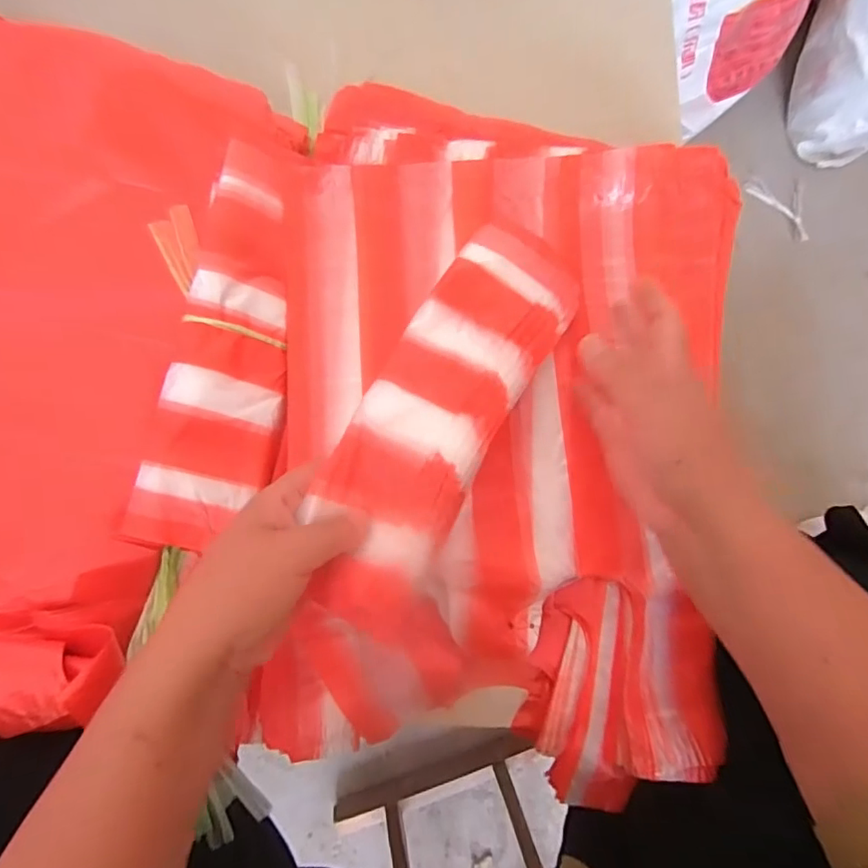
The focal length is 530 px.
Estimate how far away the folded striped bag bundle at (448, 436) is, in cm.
33.8
